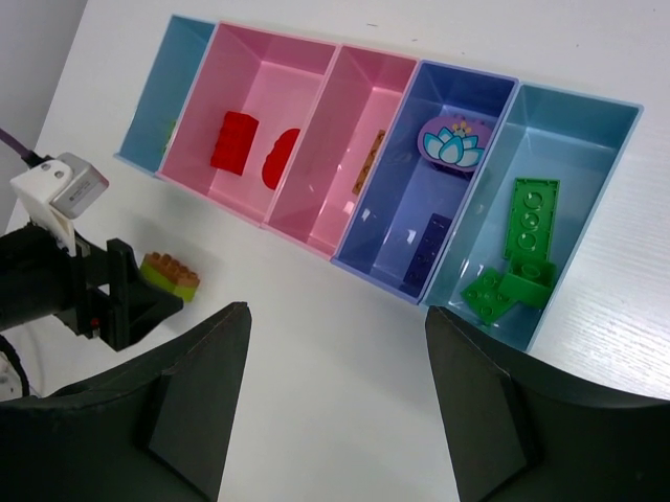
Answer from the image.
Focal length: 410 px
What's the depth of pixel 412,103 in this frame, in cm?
31.5 cm
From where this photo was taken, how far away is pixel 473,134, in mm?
316 mm
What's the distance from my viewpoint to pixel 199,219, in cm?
47.8 cm
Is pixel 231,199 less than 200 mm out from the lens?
Nope
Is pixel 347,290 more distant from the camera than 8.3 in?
Yep
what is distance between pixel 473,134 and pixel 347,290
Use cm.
17.3 cm
